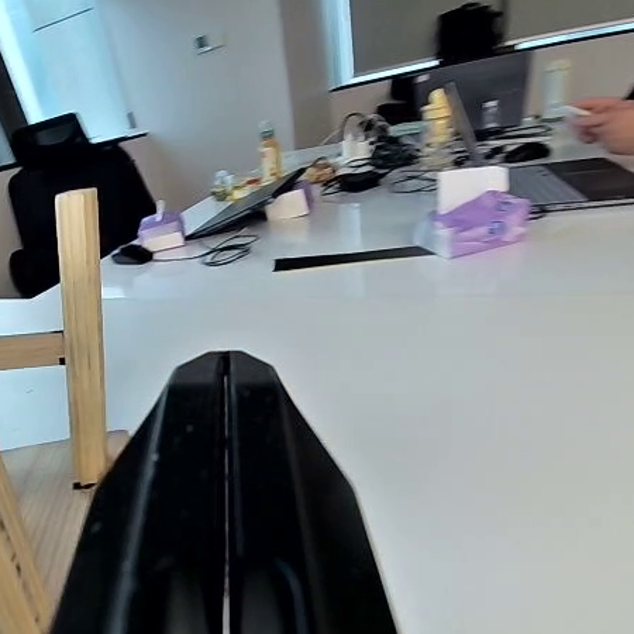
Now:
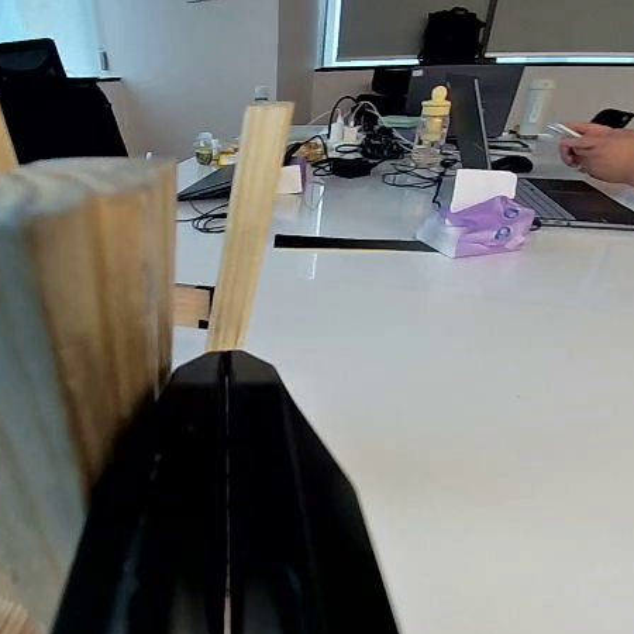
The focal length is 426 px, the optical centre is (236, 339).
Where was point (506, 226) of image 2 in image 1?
[498, 220]
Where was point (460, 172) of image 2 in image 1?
[443, 175]
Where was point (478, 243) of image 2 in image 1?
[473, 240]
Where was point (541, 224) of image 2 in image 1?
[547, 211]
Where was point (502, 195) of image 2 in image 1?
[491, 189]
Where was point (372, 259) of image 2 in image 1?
[367, 271]
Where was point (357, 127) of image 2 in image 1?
[368, 140]
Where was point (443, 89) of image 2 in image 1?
[441, 91]
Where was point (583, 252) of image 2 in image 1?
[591, 234]
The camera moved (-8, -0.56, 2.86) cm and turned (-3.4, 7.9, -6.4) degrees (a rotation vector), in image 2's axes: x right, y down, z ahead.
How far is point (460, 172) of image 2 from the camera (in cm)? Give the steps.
Match in image 1: (443, 175)
Lens distortion: small
With the camera's turn undone = (443, 175) rotated by (3.4, -7.9, 6.4) degrees = (396, 176)
Disparity in x = 396 − 460 = -64 px
Pixels from centre = 396 − 236 = 160 px
Depth = (focal length × move right − pixels from centre × move ahead) / disparity = (426 × (-8) − 160 × 2.86) / (-64) = (-3408 − 457.6) / (-64) = -3865.6 / (-64) = 60.4 cm
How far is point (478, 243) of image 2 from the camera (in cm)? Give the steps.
Match in image 1: (473, 240)
Lens distortion: small
With the camera's turn undone = (473, 240) rotated by (3.4, -7.9, 6.4) degrees = (414, 243)
Disparity in x = 414 − 478 = -64 px
Pixels from centre = 414 − 236 = 178 px
Depth = (focal length × move right − pixels from centre × move ahead) / disparity = (426 × (-8) − 178 × 2.86) / (-64) = (-3408 − 509.08) / (-64) = -3917.08 / (-64) = 61.2 cm
